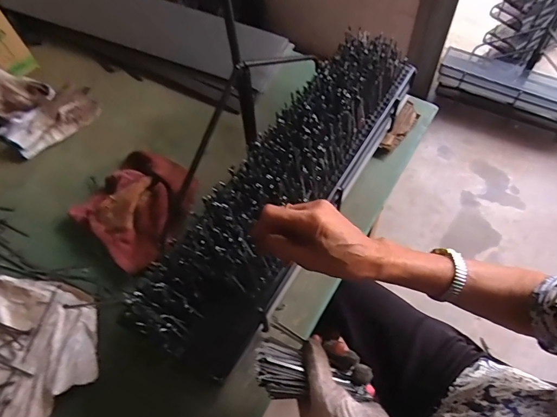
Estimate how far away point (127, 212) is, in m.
0.590
